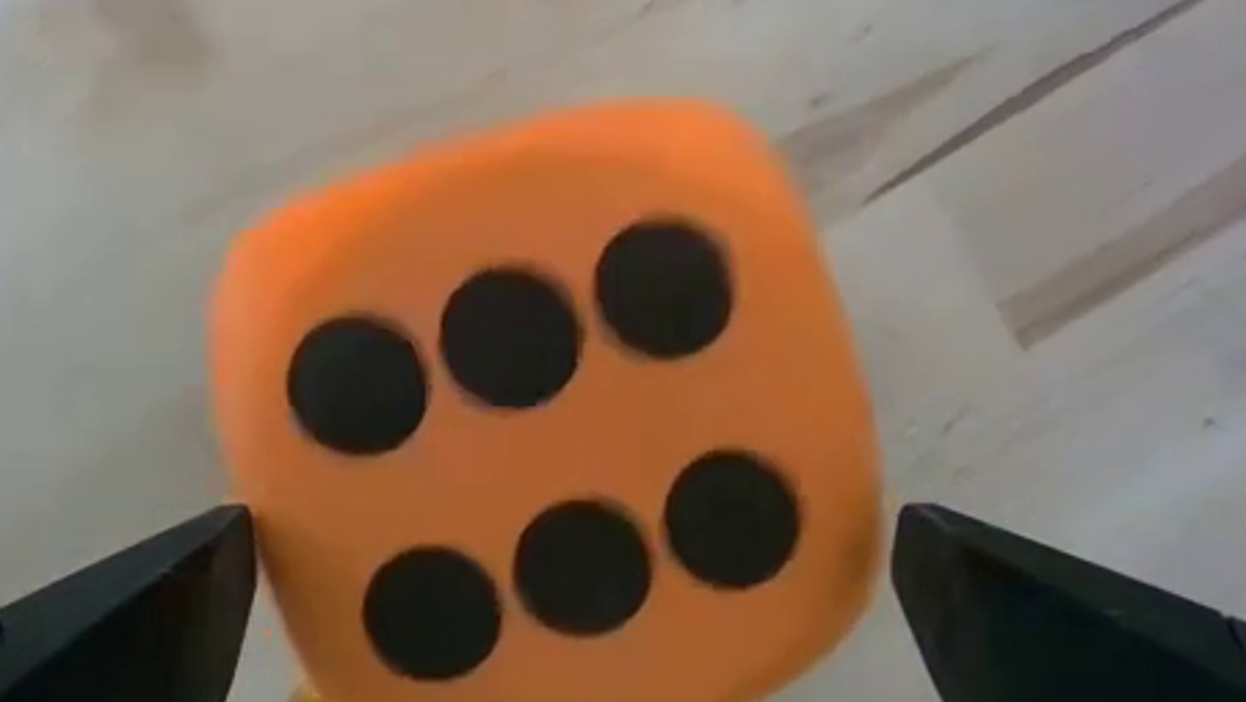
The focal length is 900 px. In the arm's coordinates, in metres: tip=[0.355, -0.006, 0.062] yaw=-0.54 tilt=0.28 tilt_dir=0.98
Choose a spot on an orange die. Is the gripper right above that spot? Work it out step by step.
Orange die: at (542, 429)
Going straight down, the gripper lands at: (582, 537)
Error right in the picture ~ -0.005 m
Error up in the picture ~ 0.014 m
Picture right, in the arm's axes = (cos(yaw), sin(yaw)) = (cos(-0.54), sin(-0.54)) = (0.858, -0.514)
Picture up, in the arm's axes = (-sin(yaw), cos(yaw)) = (0.514, 0.858)
Move = error right * picture right + error up * picture up = -0.005 * (0.858, -0.514) + 0.014 * (0.514, 0.858) = (0.003, 0.015) m
Target = tip + move = (0.355, -0.006) + (0.003, 0.015) = (0.358, 0.009) m
Length of the move = sqrt(0.003**2 + 0.015**2) = 0.015 m
Lined up (within 0.02 m)? 0.015 < 0.02, so yes
